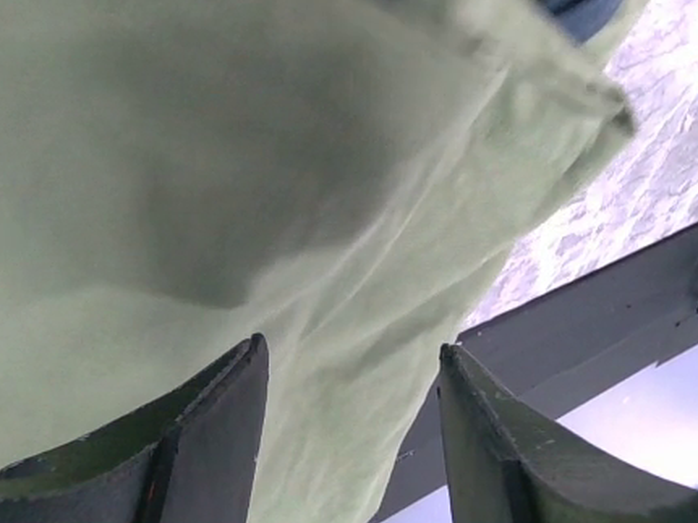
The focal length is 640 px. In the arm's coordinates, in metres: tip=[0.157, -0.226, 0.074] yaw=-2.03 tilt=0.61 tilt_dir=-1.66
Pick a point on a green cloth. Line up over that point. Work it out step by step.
Green cloth: pixel (154, 141)
Going straight down, the gripper lands at: (277, 266)
Error right in the image: about -0.022 m
Error up in the image: about 0.038 m
Image right, in the arm's axes = (cos(yaw), sin(yaw)) = (cos(-2.03), sin(-2.03)) = (-0.443, -0.896)
Image up, in the arm's axes = (-sin(yaw), cos(yaw)) = (0.896, -0.443)
Move = error right * image right + error up * image up = -0.022 * (-0.443, -0.896) + 0.038 * (0.896, -0.443) = (0.044, 0.003) m
Goal = tip + move = (0.157, -0.226) + (0.044, 0.003) = (0.201, -0.223) m
Length of the move = sqrt(0.044^2 + 0.003^2) = 0.044 m
Lined up before moving (within 0.02 m)? 0.044 >= 0.02, so no
